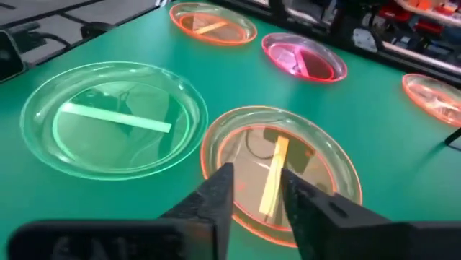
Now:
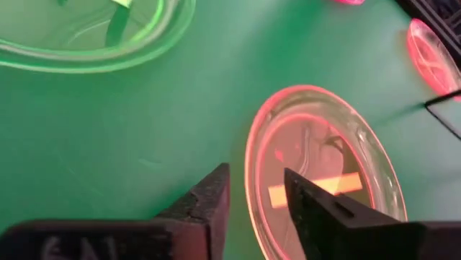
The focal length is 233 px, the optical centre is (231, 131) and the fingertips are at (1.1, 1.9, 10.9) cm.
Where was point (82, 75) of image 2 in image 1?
[143, 178]
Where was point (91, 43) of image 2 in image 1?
[147, 158]
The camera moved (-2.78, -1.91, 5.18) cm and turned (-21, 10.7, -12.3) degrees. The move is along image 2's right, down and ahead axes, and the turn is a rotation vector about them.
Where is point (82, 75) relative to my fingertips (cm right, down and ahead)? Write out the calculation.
Same point in image 1: (143, 178)
Lens distortion: small, but the shift is too small to rely on once the turn is undone
Depth by eye ≈ 11.8 cm
Right of the camera = (x - centre x) × depth / focal length = (82 - 231) × 11.8 / 233 = -7.5 cm
Down from the camera = (y - centre y) × depth / focal length = (75 - 131) × 11.8 / 233 = -2.8 cm
Offset = (right, down, depth) - fingertips = (-7.5, -2.8, 11.8) - (1.1, 1.9, 10.9) = (-8.6, -4.7, 0.9) cm
Would closing now pinch that exact spot? no
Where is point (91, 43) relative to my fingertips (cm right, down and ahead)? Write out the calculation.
Same point in image 1: (147, 158)
Lens distortion: small
With the camera's turn undone = (147, 158) rotated by (21, -10.7, 12.3) degrees = (94, 43)
Parallax in x = 94 - 91 = 3 px, too small to triangulate
Depth by eye ≈ 12.5 cm
Right of the camera = (x - centre x) × depth / focal length = (91 - 231) × 12.5 / 233 = -7.5 cm
Down from the camera = (y - centre y) × depth / focal length = (43 - 131) × 12.5 / 233 = -4.7 cm
Offset = (right, down, depth) - fingertips = (-7.5, -4.7, 12.5) - (1.1, 1.9, 10.9) = (-8.6, -6.6, 1.6) cm
Would closing now pinch that exact spot? no
